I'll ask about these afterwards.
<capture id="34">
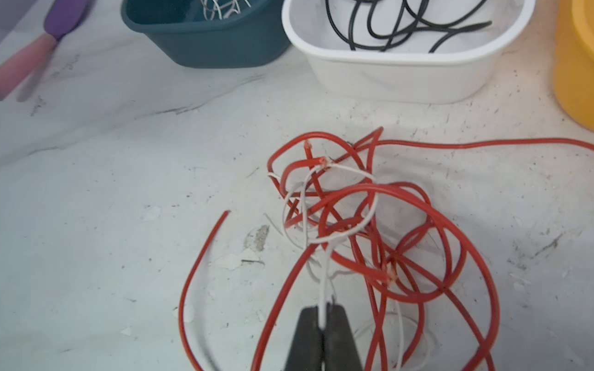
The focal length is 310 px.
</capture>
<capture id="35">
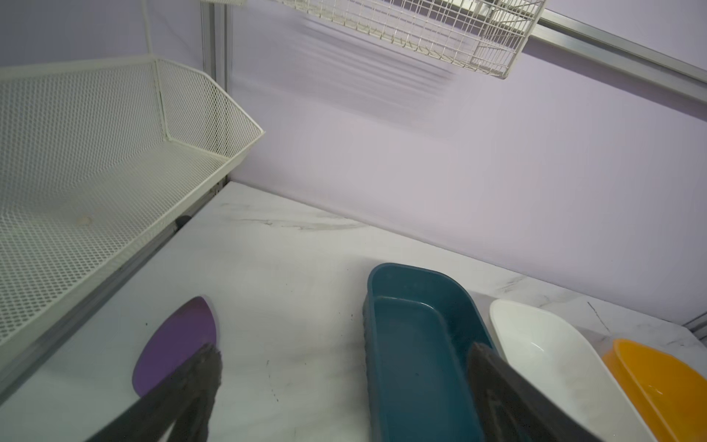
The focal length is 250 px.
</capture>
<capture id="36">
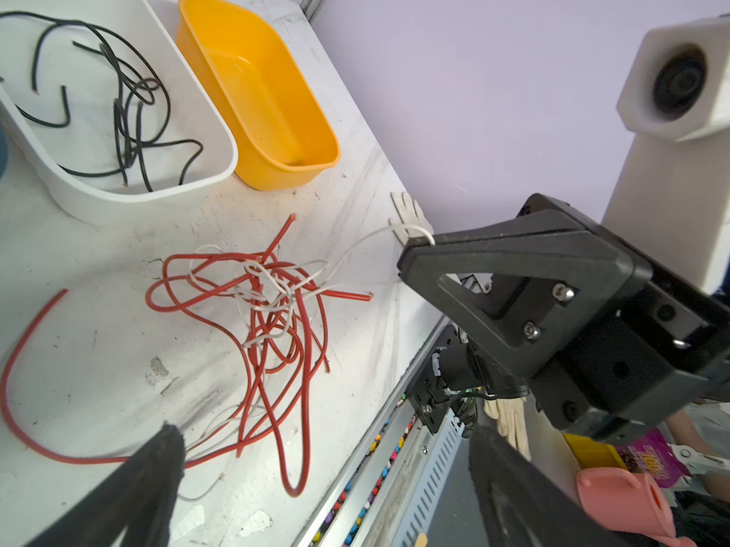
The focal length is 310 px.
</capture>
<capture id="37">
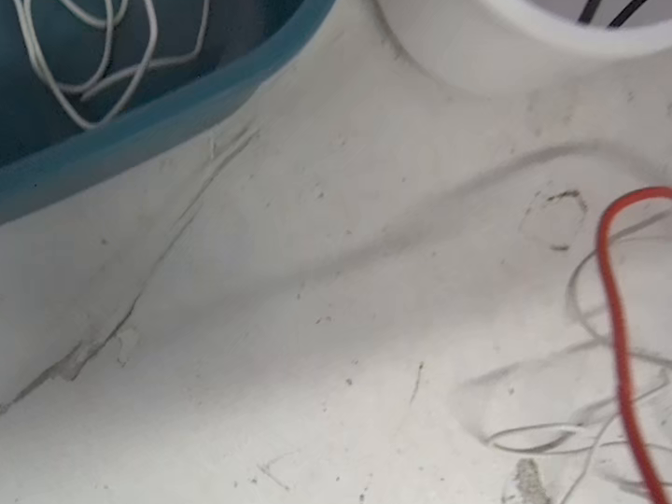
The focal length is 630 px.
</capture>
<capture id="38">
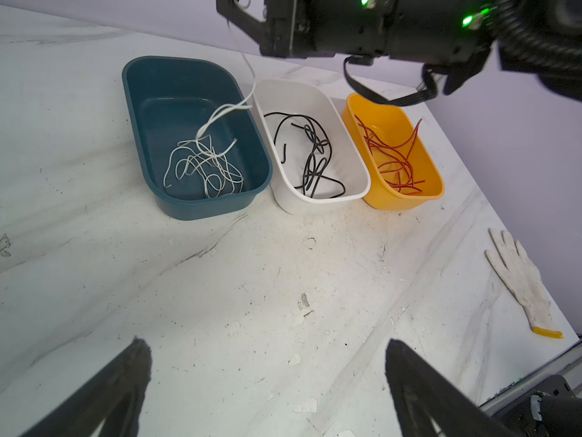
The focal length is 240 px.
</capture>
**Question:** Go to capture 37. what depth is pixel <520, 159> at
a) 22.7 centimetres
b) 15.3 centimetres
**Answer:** a

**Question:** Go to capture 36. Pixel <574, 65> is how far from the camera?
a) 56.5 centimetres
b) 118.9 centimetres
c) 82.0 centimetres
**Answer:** a

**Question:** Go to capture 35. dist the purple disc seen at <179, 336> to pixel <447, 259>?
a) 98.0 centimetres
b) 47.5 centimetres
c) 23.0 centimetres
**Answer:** b

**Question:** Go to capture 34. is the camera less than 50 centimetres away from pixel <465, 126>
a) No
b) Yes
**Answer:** b

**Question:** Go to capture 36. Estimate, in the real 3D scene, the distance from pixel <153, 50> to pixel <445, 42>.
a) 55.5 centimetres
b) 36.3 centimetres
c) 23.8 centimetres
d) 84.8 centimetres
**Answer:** a

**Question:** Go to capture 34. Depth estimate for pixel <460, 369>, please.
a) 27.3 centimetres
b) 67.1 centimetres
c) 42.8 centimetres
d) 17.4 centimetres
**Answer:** d

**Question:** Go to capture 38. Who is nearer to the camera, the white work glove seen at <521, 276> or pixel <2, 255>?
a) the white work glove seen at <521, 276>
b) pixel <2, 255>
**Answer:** b

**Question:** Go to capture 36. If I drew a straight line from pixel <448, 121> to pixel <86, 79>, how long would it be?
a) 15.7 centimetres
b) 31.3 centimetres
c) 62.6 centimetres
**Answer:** c

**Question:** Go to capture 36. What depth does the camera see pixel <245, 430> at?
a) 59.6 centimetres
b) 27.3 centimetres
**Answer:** b

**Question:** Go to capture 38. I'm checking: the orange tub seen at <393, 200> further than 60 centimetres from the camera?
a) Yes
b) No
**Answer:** b

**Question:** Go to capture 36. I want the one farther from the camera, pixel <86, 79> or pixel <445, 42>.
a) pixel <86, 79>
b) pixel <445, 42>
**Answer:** b

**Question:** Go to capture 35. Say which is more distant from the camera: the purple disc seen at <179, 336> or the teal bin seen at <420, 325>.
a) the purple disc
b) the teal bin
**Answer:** b

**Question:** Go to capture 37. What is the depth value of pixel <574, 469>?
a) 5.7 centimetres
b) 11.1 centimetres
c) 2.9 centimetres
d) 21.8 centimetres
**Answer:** d

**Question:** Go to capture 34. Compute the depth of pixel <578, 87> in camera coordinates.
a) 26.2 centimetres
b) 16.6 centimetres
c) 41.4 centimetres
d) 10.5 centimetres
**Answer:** b

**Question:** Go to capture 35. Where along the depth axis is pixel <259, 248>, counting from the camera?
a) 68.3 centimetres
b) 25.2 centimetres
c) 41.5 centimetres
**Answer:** c

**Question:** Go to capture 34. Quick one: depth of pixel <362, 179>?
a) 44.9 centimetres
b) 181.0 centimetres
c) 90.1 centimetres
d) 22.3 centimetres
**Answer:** d

